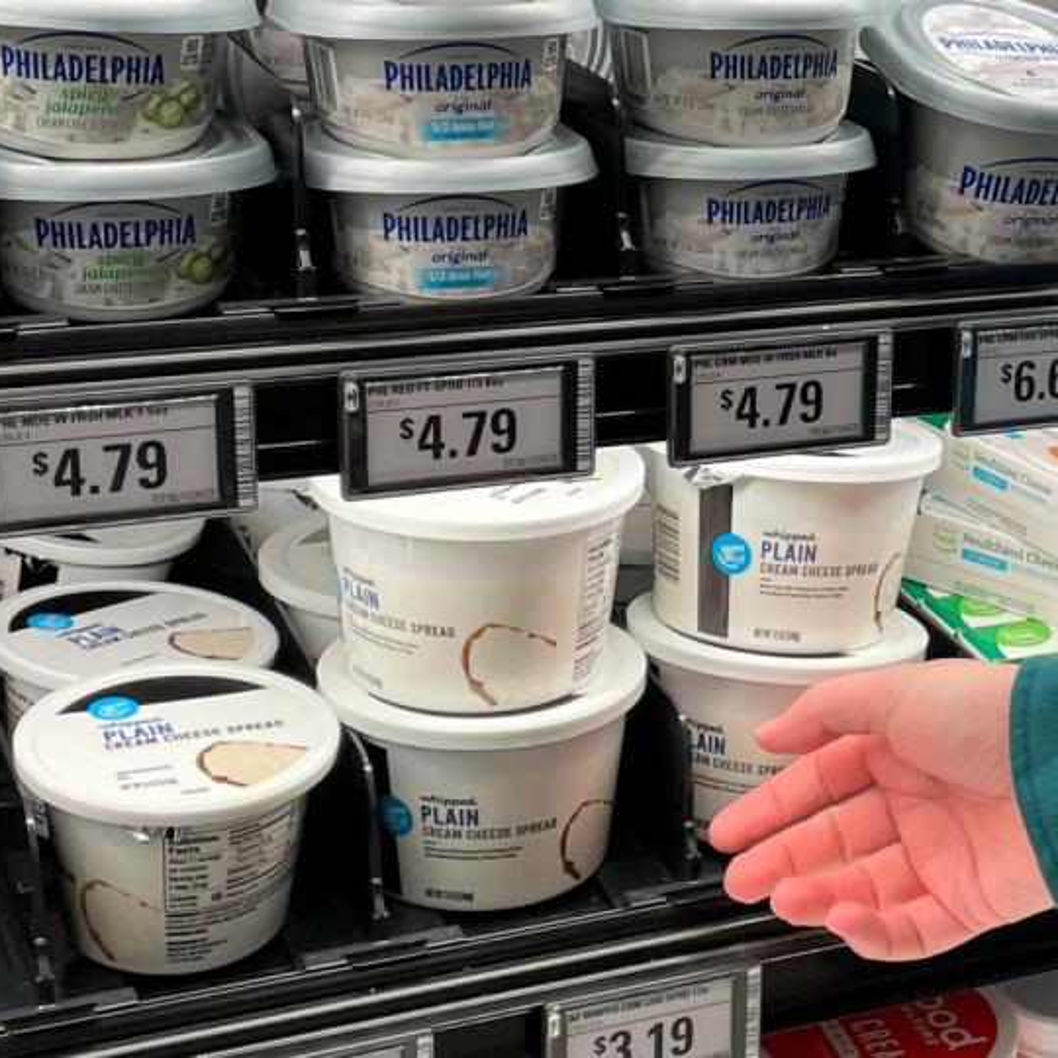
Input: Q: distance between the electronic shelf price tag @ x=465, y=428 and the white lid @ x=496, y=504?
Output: 17.7 cm
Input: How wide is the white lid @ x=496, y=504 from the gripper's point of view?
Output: 12.0 cm
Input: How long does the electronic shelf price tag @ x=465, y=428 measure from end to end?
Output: 8.4 cm
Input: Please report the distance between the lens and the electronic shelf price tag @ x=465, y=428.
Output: 110.2 cm
